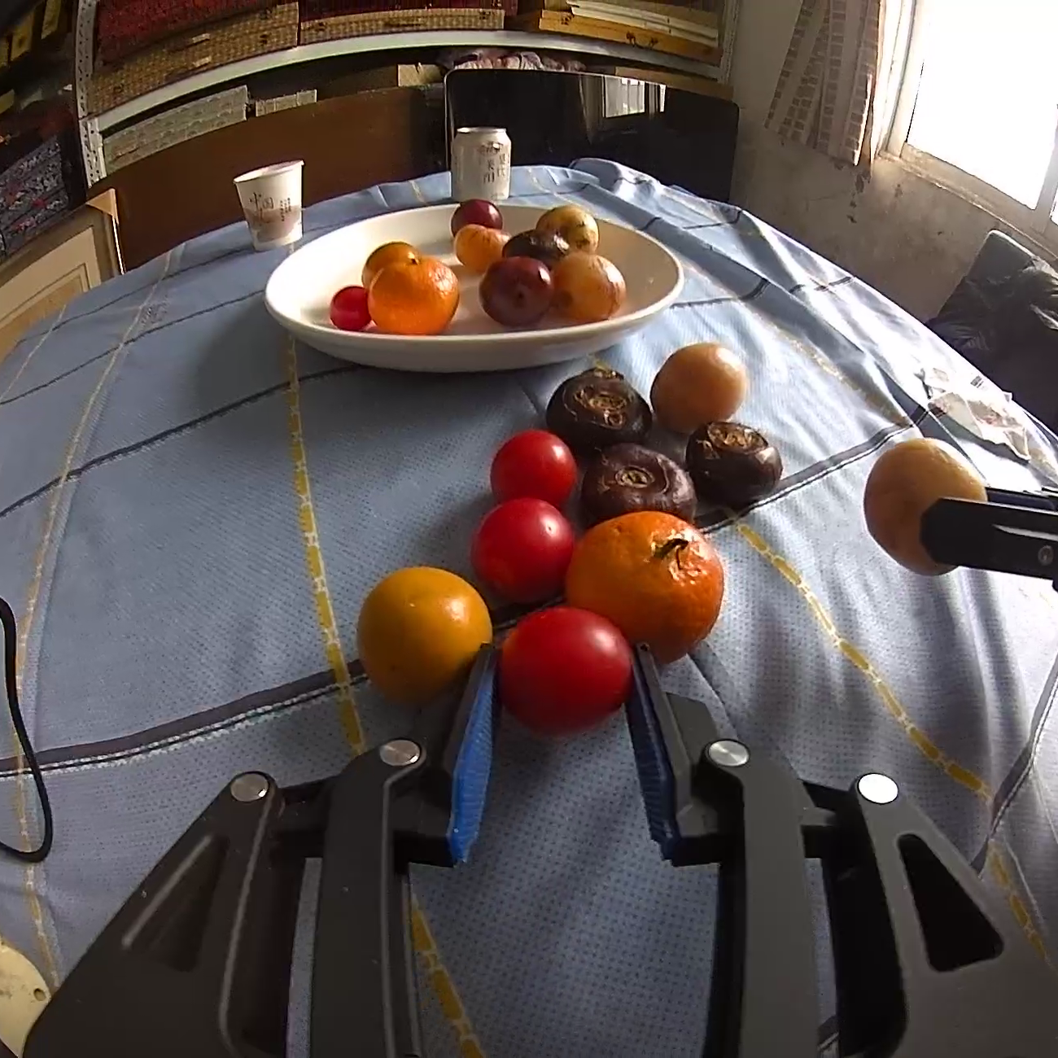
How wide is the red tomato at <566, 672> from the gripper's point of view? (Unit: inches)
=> 1.1 in, roughly.
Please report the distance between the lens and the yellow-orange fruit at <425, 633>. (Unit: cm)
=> Its depth is about 11.6 cm.
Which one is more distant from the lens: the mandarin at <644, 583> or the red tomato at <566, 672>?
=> The mandarin, I'd say.
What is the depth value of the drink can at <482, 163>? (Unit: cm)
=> 41.6 cm from the camera.
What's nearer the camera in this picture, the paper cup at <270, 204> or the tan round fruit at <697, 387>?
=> the tan round fruit
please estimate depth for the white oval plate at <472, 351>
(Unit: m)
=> 0.195 m or so.
